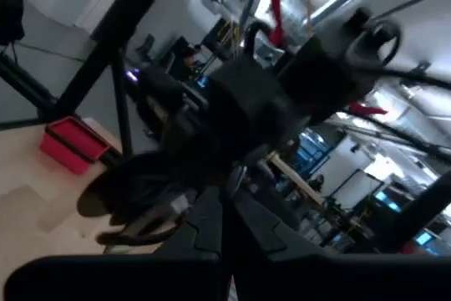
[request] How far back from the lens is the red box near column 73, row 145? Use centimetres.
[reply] 52.3 centimetres
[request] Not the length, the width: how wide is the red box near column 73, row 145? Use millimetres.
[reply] 108 millimetres
